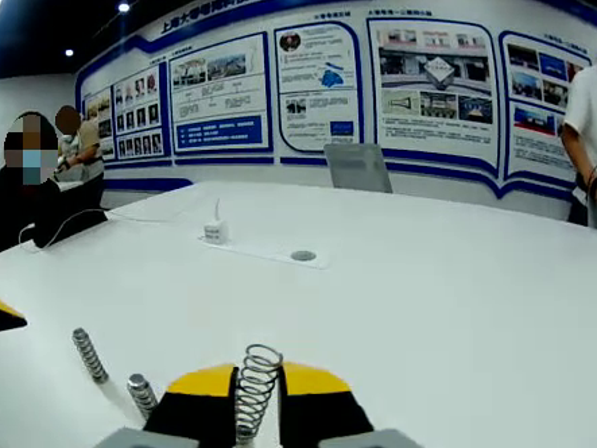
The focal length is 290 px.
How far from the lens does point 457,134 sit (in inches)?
68.13

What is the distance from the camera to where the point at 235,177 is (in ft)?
8.518

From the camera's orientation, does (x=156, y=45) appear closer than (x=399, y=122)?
No

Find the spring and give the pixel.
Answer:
[259,362]

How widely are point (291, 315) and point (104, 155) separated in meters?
4.277

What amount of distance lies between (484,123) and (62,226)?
2332mm

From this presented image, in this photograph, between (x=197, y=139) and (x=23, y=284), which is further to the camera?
(x=197, y=139)

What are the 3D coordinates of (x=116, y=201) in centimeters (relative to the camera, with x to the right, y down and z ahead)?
(-266.9, -35.0, 356.2)

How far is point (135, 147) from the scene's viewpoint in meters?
3.008

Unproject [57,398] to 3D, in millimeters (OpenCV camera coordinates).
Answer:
(-204, 155, 143)

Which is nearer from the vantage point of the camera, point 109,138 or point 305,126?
point 305,126

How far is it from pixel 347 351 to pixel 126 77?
3837mm

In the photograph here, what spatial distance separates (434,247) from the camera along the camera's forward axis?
49.8cm

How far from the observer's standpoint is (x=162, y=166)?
2926mm

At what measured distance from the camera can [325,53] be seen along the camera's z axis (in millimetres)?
1898

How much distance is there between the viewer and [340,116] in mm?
2039

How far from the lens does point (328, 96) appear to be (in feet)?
6.621

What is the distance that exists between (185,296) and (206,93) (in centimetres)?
256.0
